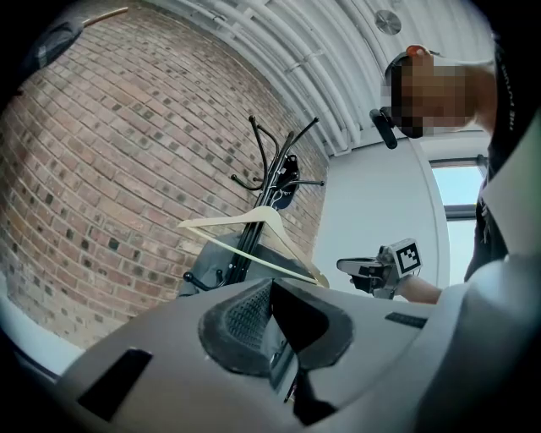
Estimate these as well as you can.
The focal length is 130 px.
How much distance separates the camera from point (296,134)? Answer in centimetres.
107.9
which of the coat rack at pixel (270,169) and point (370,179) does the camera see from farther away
point (370,179)
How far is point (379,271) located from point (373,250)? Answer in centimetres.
93.4
